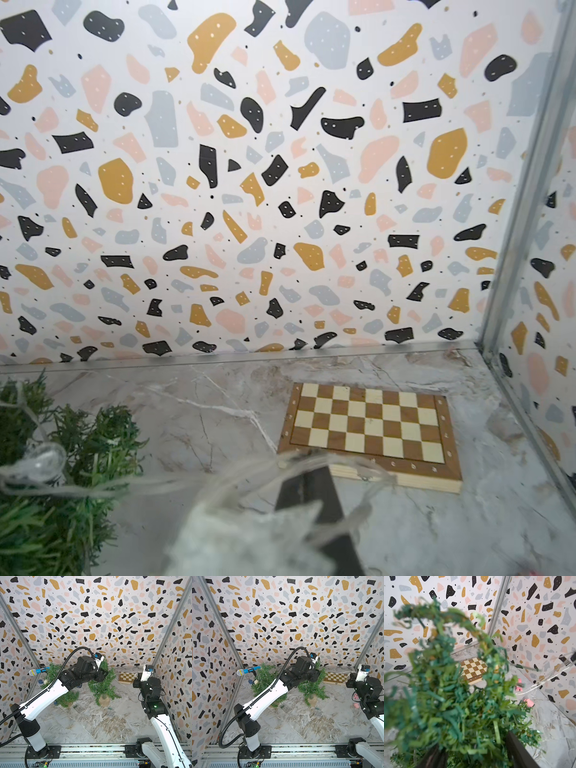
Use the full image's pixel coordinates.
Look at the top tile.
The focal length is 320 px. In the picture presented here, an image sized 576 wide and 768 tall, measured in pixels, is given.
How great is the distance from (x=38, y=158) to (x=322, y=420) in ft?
1.841

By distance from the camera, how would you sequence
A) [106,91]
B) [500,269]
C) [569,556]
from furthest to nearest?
[500,269]
[106,91]
[569,556]

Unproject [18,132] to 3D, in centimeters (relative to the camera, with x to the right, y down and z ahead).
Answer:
(-38.8, -21.1, 49.0)

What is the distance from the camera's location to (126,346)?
69.7 centimetres

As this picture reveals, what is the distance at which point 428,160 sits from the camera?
46.5 centimetres

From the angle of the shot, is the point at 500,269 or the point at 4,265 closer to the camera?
the point at 500,269

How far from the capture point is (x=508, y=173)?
1.519 feet

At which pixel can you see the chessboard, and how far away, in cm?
[373, 432], 45.1 cm

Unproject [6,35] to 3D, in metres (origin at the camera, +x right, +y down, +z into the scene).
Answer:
(-0.356, -0.299, 0.430)

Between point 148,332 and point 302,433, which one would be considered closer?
point 302,433

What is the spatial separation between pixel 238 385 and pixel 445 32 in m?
0.579

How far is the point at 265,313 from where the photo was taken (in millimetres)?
632

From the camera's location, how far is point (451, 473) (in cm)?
39.4

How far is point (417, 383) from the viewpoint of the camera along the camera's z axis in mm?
545

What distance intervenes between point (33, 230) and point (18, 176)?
8.6 centimetres

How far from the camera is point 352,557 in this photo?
0.062 m

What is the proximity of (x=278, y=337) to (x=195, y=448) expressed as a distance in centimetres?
24.0

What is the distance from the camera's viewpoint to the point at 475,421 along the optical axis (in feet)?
1.563
